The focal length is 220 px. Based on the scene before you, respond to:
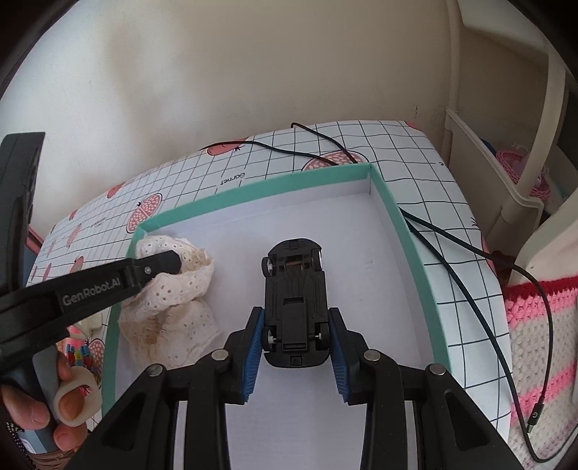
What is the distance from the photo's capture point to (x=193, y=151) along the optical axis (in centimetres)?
38.0

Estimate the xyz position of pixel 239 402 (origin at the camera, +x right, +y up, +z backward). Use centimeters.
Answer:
(-1.9, -5.3, -6.6)

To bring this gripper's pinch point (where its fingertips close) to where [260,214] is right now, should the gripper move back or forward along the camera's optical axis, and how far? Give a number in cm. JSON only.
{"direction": "forward", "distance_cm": 5.8}

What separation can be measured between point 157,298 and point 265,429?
0.101 m

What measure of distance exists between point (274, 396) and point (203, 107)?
418mm

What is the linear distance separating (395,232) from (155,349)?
0.592 ft

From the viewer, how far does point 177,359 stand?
0.391 ft

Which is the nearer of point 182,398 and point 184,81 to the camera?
point 182,398

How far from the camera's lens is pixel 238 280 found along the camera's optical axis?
159 mm

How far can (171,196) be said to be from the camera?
25.7cm

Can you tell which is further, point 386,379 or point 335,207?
point 335,207

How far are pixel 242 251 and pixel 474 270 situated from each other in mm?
179

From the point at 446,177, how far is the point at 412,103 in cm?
19.4

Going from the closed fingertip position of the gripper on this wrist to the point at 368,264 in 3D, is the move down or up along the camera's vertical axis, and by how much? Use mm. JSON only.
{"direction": "up", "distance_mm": 30}

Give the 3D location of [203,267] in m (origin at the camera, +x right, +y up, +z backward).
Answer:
(-0.060, -0.008, -0.139)

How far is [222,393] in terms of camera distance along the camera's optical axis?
0.214 ft

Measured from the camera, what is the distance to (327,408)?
0.335 feet

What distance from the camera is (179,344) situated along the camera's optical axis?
0.121 metres

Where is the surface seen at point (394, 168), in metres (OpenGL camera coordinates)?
(0.100, 0.085, -0.191)

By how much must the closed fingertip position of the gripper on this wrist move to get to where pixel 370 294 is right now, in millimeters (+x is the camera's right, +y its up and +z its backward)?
(48, 12, -4)

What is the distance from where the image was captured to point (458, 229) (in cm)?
14.2

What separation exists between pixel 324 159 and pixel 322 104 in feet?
0.541

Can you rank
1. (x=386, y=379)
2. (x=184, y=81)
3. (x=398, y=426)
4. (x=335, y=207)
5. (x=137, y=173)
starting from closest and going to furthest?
(x=398, y=426) < (x=386, y=379) < (x=335, y=207) < (x=184, y=81) < (x=137, y=173)

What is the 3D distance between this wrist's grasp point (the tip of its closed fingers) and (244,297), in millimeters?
42

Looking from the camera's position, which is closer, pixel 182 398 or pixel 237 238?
pixel 182 398

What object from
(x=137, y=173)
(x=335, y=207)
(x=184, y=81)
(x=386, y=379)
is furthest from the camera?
(x=137, y=173)

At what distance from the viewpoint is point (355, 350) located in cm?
8.4
